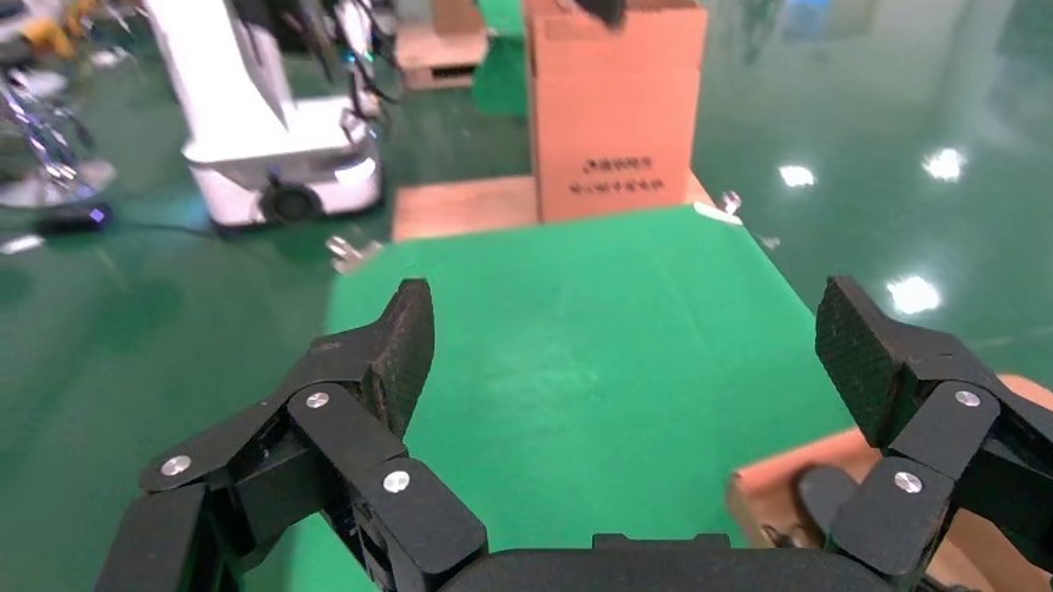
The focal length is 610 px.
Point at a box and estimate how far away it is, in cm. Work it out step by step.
Location: (613, 76)
Edges: (532, 102), (698, 95)
Size in pixels = sqrt((698 - 532)^2 + (102 - 95)^2) = 166 px
True size: about 37.8 cm
Depth = focal length * true size / size in pixels = 610 * 37.8 / 166 = 138.9 cm
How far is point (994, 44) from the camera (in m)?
2.701
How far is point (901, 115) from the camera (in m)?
2.144
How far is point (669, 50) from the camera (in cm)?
131.2
